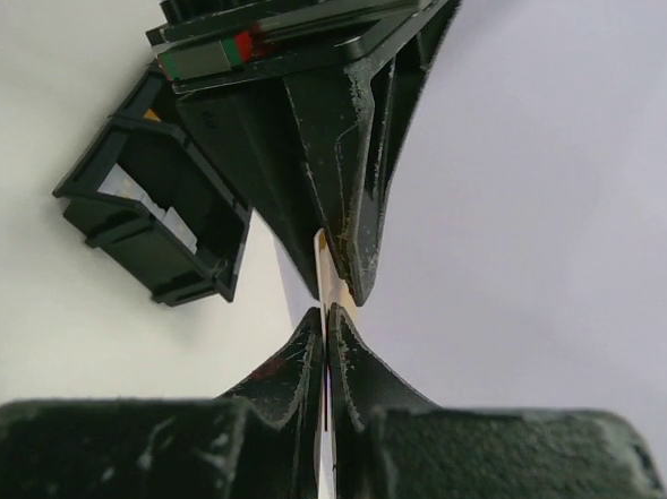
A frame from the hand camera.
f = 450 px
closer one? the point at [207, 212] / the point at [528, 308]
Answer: point at [207, 212]
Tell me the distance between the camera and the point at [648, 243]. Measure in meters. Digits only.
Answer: 0.571
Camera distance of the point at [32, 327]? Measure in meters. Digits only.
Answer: 0.335
